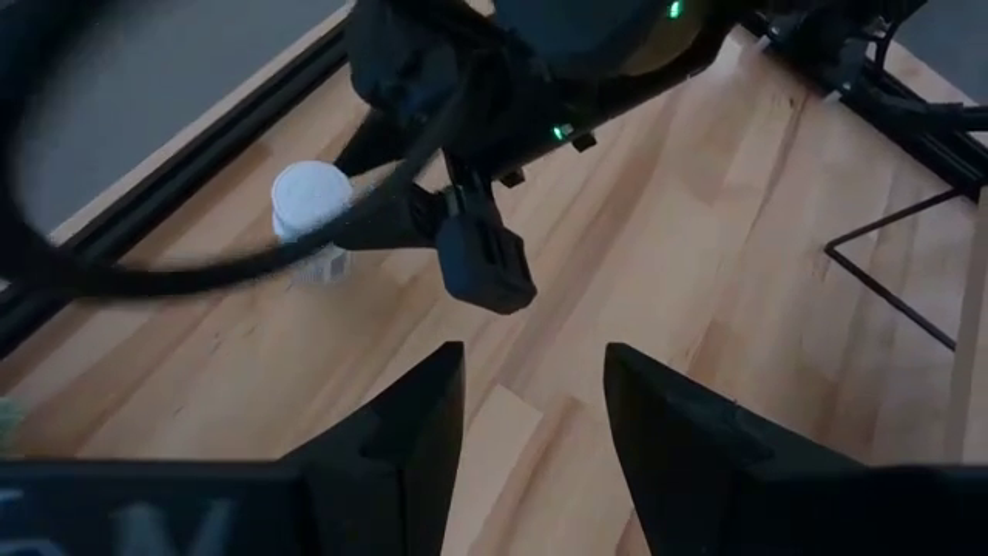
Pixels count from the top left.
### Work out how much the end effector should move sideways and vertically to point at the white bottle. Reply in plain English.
Centering the claw on the white bottle means moving it 11.3 cm left and 0.9 cm up.

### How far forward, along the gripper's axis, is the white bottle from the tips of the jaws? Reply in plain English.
Along the gripper's pointing direction, the white bottle lies ahead of the fingertips by 18.2 cm.

